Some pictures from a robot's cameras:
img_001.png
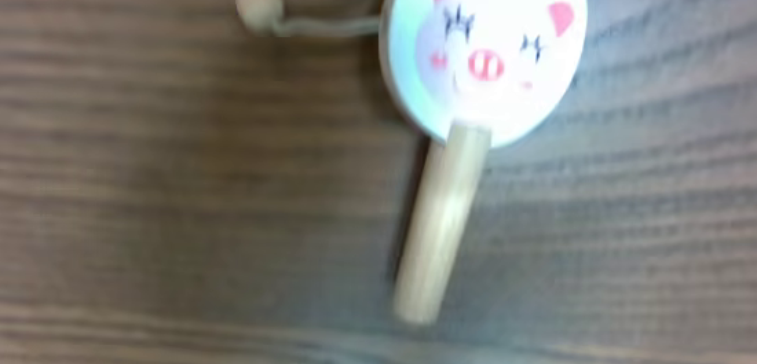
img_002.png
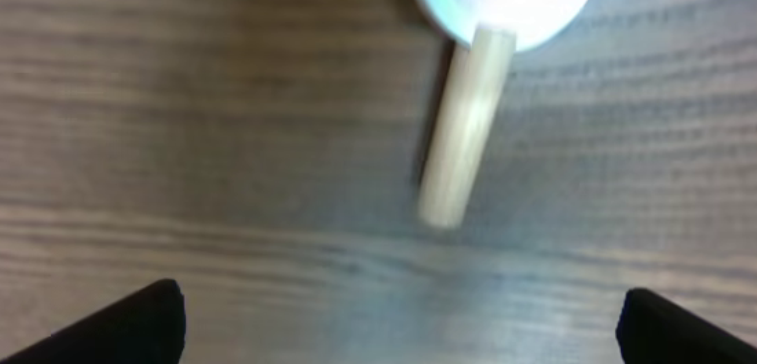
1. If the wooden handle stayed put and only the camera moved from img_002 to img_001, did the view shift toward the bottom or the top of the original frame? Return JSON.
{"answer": "the top"}
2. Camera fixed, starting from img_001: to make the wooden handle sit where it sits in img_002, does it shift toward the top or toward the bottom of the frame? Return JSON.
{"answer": "toward the top"}
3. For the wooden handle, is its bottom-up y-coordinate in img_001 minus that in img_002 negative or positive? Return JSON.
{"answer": "negative"}
